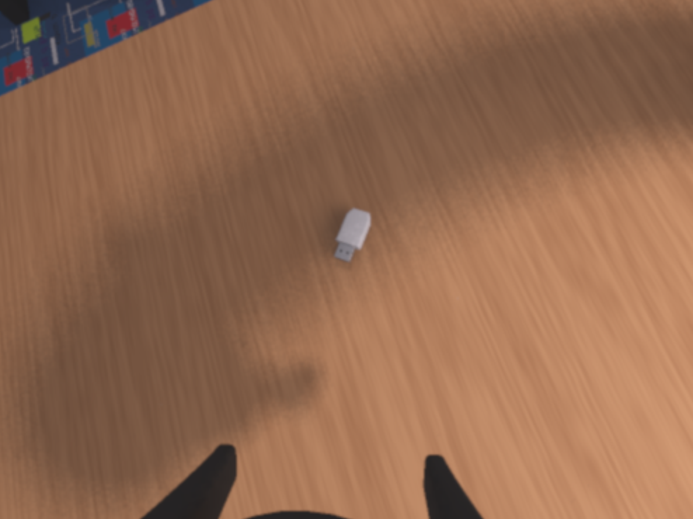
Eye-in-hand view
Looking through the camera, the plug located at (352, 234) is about 313 mm away.
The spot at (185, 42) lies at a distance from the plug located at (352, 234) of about 257 mm.
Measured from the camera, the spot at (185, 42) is 409 mm away.
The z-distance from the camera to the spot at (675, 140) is 299 mm.
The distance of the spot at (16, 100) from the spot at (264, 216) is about 300 mm.
